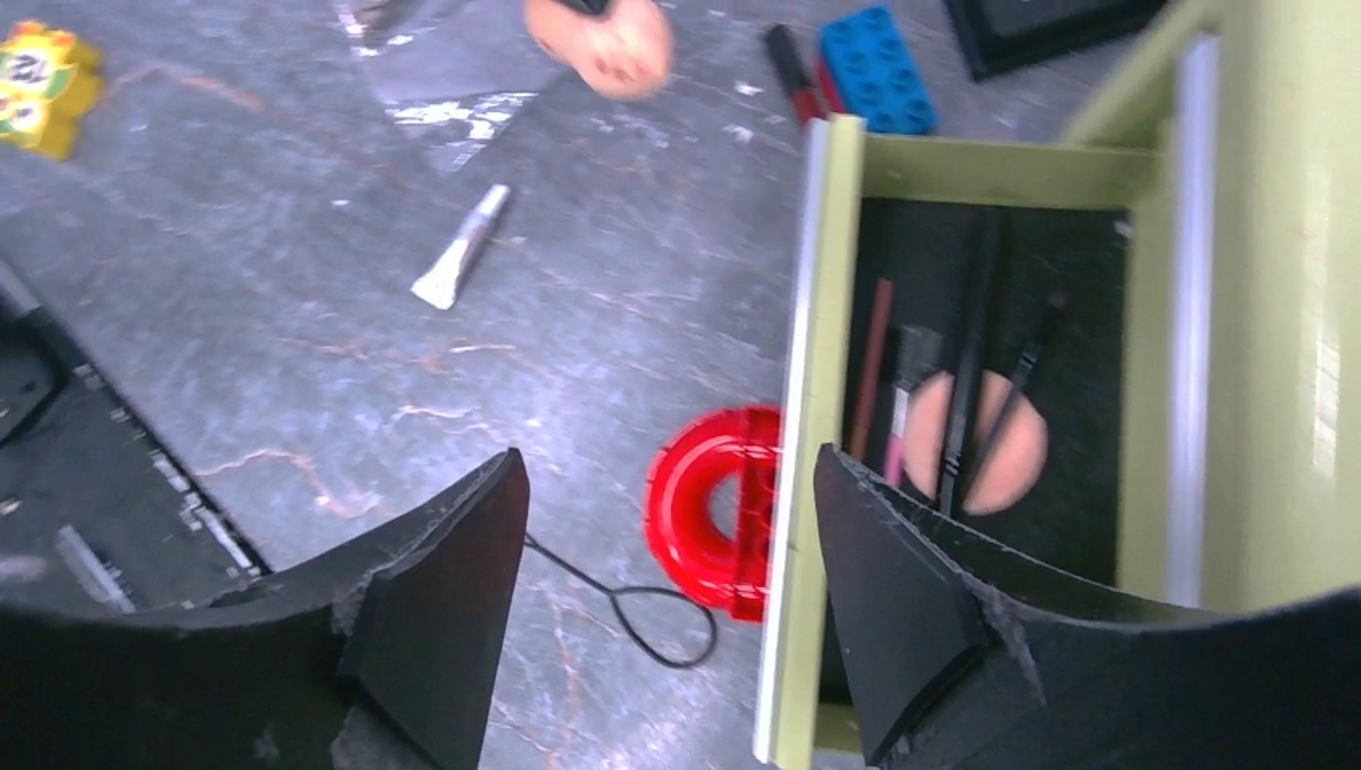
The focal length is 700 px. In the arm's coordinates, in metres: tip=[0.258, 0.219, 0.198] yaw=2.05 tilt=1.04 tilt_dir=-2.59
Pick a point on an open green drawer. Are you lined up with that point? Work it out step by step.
Open green drawer: pixel (808, 403)
Where the gripper would land, going straight down: (721, 480)
Offset right in the image ≈ 0.037 m
Offset up in the image ≈ 0.027 m
Image right, in the arm's axes = (cos(yaw), sin(yaw)) = (cos(2.05), sin(2.05)) = (-0.461, 0.887)
Image up, in the arm's axes = (-sin(yaw), cos(yaw)) = (-0.887, -0.461)
Move = offset right * image right + offset up * image up = 0.037 * (-0.461, 0.887) + 0.027 * (-0.887, -0.461) = (-0.041, 0.020) m
Goal = tip + move = (0.258, 0.219) + (-0.041, 0.020) = (0.217, 0.239) m
Distance to move = sqrt((-0.041)^2 + 0.020^2) = 0.046 m
Lined up (within 0.02 m)? 0.046 >= 0.02, so no
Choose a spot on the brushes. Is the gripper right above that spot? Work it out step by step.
Brushes: pixel (975, 355)
Where the gripper would land, going straight down: (721, 480)
Offset right in the image ≈ 0.108 m
Offset up in the image ≈ 0.051 m
Image right, in the arm's axes = (cos(yaw), sin(yaw)) = (cos(2.05), sin(2.05)) = (-0.461, 0.887)
Image up, in the arm's axes = (-sin(yaw), cos(yaw)) = (-0.887, -0.461)
Move = offset right * image right + offset up * image up = 0.108 * (-0.461, 0.887) + 0.051 * (-0.887, -0.461) = (-0.095, 0.072) m
Goal = tip + move = (0.258, 0.219) + (-0.095, 0.072) = (0.163, 0.291) m
Distance to move = sqrt((-0.095)^2 + 0.072^2) = 0.119 m
Lined up (within 0.02 m)? 0.119 >= 0.02, so no
